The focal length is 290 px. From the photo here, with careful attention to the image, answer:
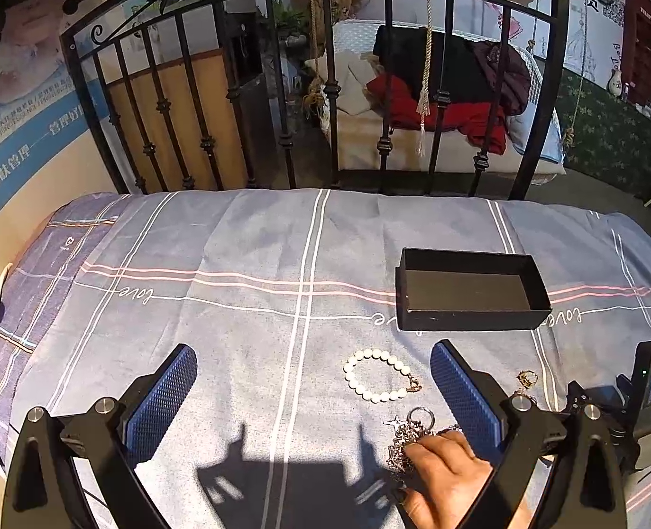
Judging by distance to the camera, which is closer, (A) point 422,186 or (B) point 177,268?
(B) point 177,268

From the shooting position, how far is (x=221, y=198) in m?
0.51

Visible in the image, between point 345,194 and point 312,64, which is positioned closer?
point 345,194

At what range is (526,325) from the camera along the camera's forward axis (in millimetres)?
302

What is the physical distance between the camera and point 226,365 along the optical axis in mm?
294

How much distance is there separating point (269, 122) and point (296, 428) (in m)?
1.33

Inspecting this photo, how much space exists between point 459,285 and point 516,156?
0.93 metres

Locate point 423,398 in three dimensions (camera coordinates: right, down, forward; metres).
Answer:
(0.103, 0.140, 0.269)

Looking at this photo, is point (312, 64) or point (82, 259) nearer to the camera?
point (82, 259)

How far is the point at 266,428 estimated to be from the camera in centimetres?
24.8

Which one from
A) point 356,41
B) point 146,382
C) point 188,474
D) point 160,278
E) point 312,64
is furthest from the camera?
point 356,41

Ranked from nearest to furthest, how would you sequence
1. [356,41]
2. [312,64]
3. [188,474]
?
1. [188,474]
2. [312,64]
3. [356,41]

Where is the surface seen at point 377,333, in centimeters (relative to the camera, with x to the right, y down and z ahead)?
(5.9, 7.9, 32.2)

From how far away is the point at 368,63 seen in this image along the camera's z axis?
114.7 cm

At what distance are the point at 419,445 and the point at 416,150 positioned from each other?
103.8 centimetres

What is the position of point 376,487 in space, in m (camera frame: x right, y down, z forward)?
(0.049, 0.204, 0.207)

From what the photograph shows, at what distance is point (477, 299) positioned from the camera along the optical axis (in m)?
0.34

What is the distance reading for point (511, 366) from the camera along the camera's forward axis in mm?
280

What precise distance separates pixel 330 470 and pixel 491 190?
45.74 inches

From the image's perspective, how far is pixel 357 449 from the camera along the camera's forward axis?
0.23m

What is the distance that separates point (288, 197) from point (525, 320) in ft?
1.35

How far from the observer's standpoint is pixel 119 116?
65.1cm

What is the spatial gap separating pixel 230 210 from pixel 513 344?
0.47 meters
